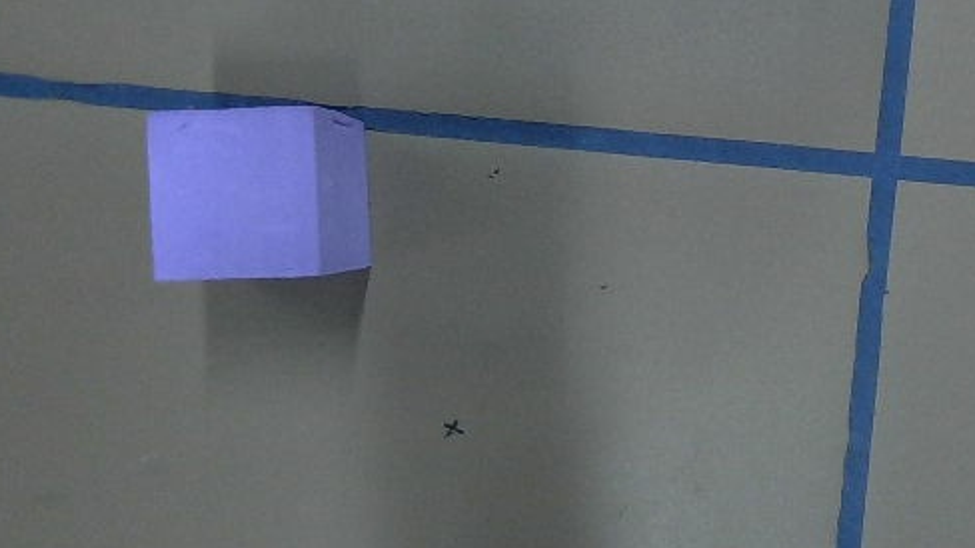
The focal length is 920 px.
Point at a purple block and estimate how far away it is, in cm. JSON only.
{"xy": [260, 189], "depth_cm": 32.5}
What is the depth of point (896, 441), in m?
0.381
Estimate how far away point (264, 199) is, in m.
0.325
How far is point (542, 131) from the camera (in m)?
0.382
